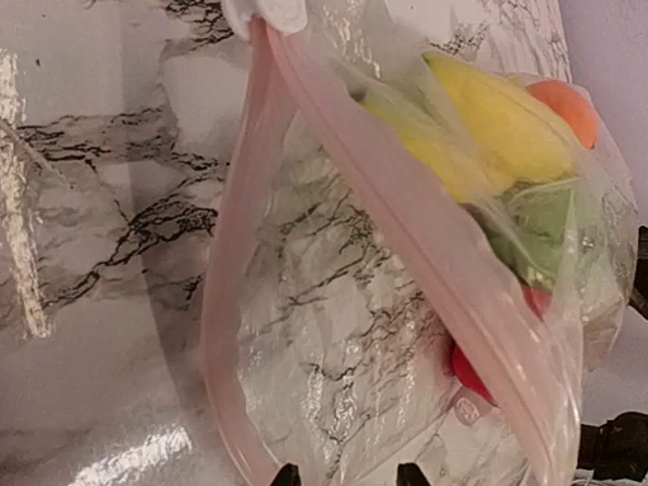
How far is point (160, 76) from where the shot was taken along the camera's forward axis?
0.111 meters

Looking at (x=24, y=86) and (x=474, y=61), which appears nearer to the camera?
(x=24, y=86)

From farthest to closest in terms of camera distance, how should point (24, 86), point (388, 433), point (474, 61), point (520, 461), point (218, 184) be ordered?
point (520, 461) > point (474, 61) > point (388, 433) > point (218, 184) > point (24, 86)

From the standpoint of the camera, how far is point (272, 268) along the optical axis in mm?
143

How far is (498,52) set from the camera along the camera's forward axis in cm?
30.3

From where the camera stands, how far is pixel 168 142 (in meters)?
0.114

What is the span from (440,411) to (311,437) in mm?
109

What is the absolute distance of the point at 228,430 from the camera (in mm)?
129

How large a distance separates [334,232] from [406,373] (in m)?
0.087

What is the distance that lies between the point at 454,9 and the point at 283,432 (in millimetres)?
264

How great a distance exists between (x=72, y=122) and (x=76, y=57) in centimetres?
1.8

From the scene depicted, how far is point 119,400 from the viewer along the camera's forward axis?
0.103 metres

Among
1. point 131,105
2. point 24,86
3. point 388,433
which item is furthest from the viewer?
point 388,433

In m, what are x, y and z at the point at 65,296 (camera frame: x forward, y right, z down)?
(0.094, -0.065, 0.013)

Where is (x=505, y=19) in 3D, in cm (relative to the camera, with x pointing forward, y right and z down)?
(31.9, 15.6, -19.8)

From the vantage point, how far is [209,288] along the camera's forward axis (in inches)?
4.95

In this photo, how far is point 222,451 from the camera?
127mm

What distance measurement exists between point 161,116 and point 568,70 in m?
0.618

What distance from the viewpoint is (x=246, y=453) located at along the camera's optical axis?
0.132m

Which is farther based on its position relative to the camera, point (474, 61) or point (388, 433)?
point (474, 61)

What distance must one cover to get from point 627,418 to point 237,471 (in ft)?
1.768

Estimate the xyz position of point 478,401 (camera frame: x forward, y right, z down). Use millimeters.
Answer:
(275, 109, 112)
